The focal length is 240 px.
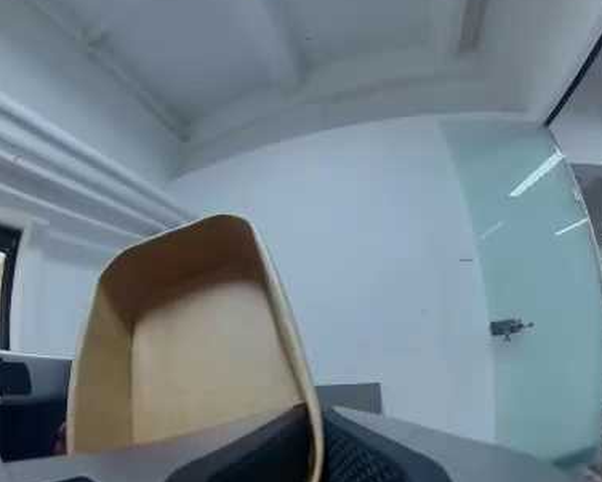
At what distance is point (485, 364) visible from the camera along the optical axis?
1130 mm

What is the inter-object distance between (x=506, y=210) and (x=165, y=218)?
2655mm

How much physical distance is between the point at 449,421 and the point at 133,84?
3.906m

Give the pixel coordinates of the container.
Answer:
[191,353]

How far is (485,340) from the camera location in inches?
46.44

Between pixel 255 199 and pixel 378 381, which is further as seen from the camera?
pixel 255 199

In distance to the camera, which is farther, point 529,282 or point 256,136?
point 256,136

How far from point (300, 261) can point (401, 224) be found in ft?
2.415

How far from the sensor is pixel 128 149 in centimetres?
202.4

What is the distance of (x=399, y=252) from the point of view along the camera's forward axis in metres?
1.519

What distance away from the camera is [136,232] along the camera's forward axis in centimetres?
199.2

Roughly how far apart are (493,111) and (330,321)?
2259mm

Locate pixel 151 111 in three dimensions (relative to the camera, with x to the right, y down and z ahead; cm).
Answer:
(-161.0, -146.0, 234.7)

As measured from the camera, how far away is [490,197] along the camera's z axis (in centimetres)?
143.9

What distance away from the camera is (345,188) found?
1.777 meters

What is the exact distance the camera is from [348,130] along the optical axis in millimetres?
1941

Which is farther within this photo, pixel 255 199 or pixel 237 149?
pixel 237 149

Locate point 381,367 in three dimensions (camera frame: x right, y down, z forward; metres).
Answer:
(0.504, 0.772, 1.318)
